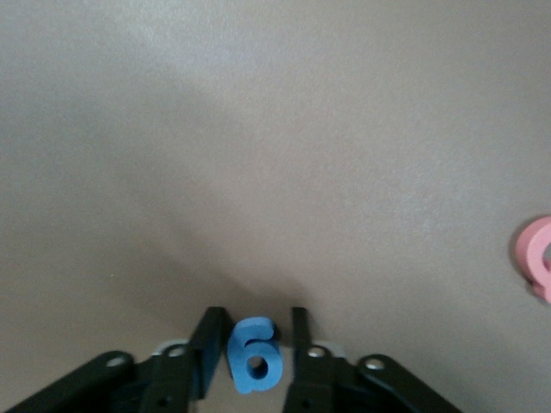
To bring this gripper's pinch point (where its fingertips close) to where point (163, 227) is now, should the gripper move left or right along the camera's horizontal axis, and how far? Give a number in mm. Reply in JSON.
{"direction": "left", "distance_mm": 42}

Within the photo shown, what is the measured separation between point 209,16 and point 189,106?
0.126 feet

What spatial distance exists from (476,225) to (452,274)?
0.081 ft

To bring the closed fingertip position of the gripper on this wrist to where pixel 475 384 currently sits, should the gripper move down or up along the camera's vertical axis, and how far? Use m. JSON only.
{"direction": "down", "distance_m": 0.022}

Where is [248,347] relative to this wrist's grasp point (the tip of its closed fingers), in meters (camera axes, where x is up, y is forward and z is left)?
(0.001, -0.015, 0.003)

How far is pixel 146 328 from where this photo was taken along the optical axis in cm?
15.6

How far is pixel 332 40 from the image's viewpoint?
5.60 inches

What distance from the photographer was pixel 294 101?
145 mm

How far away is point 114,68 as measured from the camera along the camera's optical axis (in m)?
0.14

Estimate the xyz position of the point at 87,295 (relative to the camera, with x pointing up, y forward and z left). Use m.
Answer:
(-0.040, 0.154, 0.089)

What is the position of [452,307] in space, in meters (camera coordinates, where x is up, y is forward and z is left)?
(-0.046, 0.156, -0.082)

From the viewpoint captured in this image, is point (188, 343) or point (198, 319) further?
point (198, 319)

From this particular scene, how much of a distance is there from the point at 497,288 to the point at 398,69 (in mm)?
111

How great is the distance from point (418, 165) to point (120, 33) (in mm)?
142

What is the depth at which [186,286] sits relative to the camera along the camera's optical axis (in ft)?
0.51

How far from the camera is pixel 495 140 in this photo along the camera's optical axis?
147mm

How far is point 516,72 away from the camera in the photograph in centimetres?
14.4

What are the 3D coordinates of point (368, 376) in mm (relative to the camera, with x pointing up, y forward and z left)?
(-53, 105, -29)

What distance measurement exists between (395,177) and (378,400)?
9.0 centimetres

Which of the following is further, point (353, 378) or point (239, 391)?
point (239, 391)

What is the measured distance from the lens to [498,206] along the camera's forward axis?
151mm

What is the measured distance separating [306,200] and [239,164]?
0.110ft

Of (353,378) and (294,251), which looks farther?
(294,251)

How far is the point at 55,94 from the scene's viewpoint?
0.14 metres

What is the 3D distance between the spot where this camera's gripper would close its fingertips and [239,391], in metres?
0.03
